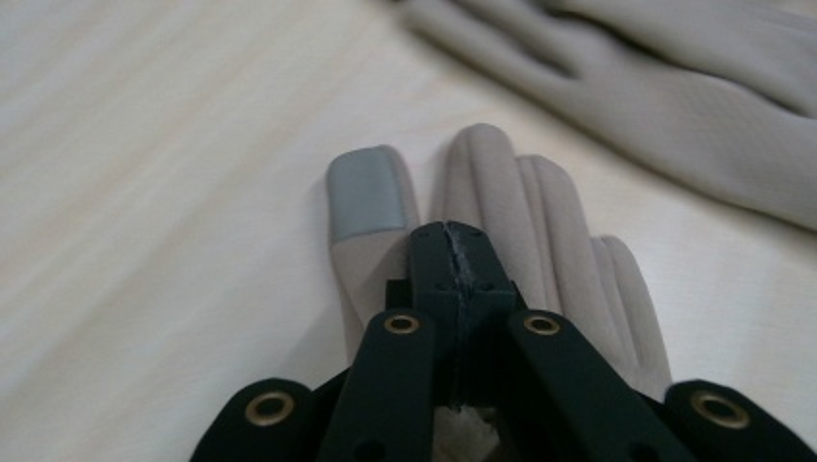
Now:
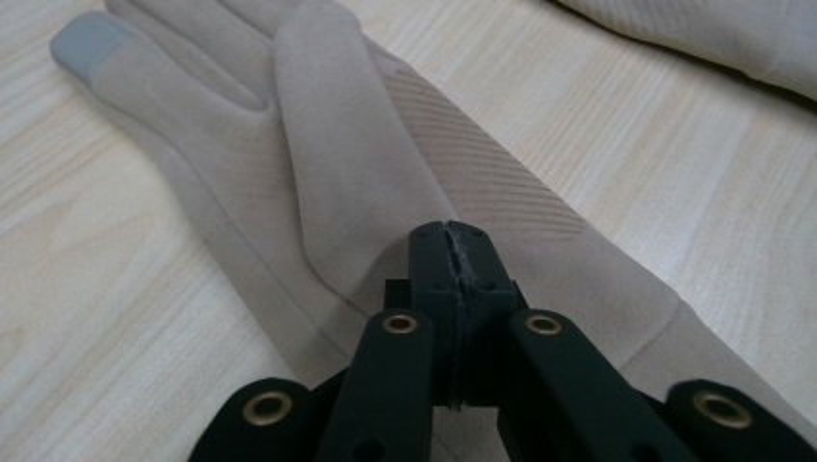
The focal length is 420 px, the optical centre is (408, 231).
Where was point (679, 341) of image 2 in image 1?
out of view
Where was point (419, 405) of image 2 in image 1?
on the gripper
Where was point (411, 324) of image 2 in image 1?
on the gripper
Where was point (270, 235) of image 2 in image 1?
out of view
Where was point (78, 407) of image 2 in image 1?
out of view
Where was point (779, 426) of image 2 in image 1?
on the gripper
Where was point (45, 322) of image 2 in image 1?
out of view
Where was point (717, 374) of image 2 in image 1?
out of view
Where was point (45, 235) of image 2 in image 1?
out of view
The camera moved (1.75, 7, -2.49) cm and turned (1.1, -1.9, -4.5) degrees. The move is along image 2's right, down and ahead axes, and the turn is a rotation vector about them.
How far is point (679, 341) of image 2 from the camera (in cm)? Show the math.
Same point in image 1: out of view, so can't triangulate
Estimated depth ~ 9.5 cm
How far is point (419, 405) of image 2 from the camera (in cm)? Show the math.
Same point in image 1: it moves with the camera, so can't triangulate
Estimated depth ~ 5.5 cm
